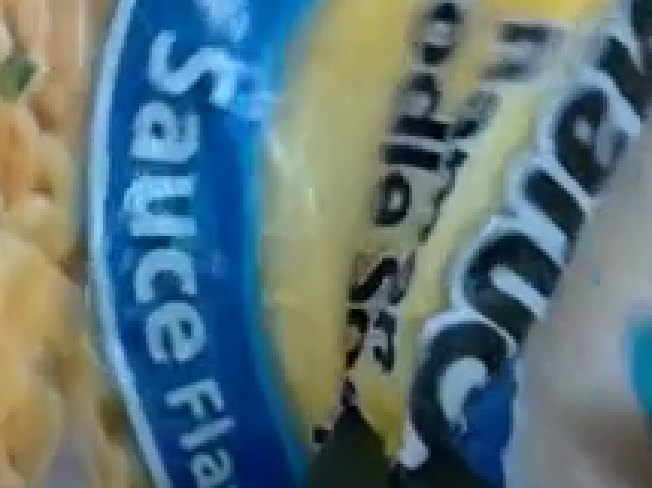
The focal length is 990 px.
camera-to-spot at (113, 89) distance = 12.0 cm
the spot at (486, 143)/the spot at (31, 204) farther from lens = the spot at (31, 204)
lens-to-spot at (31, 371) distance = 11.9 cm
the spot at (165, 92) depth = 11.8 cm
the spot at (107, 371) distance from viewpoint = 11.4 cm
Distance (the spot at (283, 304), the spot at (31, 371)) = 3.4 cm
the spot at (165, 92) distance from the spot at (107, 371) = 3.4 cm
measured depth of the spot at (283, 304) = 11.0 cm
